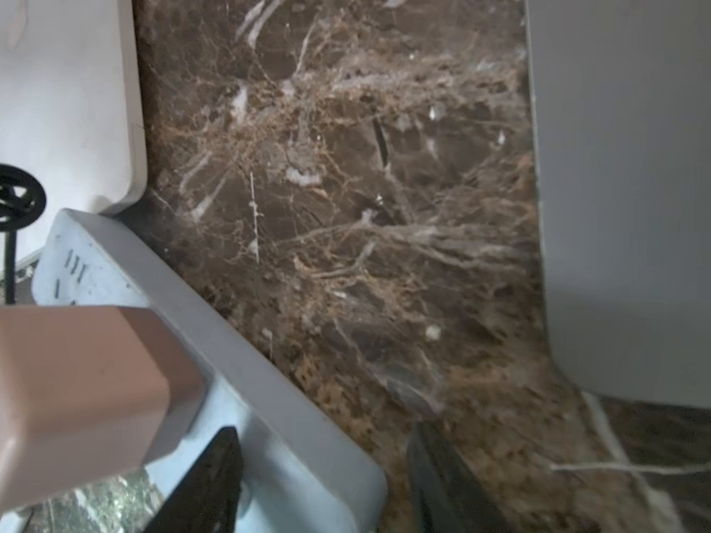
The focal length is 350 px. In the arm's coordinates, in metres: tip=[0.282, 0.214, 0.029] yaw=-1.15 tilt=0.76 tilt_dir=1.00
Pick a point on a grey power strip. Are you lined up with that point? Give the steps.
Grey power strip: at (314, 481)
Going straight down, the gripper lands at: (331, 441)
Offset right in the image ~ 0.000 m
Offset up in the image ~ -0.005 m
Image right, in the arm's axes = (cos(yaw), sin(yaw)) = (cos(-1.15), sin(-1.15)) = (0.408, -0.913)
Image up, in the arm's axes = (-sin(yaw), cos(yaw)) = (0.913, 0.408)
Move = offset right * image right + offset up * image up = 0.000 * (0.408, -0.913) + (-0.005) * (0.913, 0.408) = (-0.005, -0.002) m
Target = tip + move = (0.282, 0.214) + (-0.005, -0.002) = (0.277, 0.212) m
Length of the move = sqrt((-0.005)**2 + (-0.002)**2) = 0.005 m
Lined up (within 0.02 m)? 0.005 < 0.02, so yes
